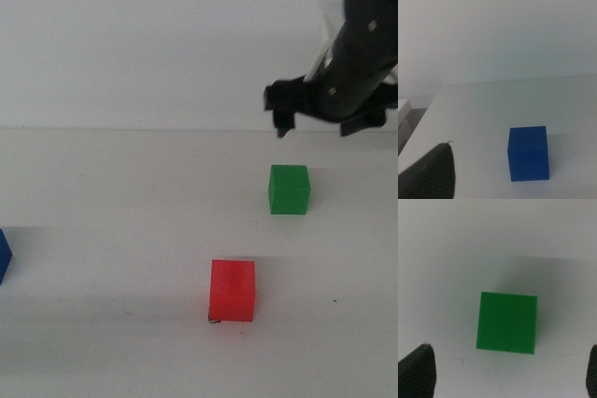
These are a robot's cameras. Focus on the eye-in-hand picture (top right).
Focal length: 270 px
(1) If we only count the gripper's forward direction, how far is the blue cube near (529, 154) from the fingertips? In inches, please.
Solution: 7.4in
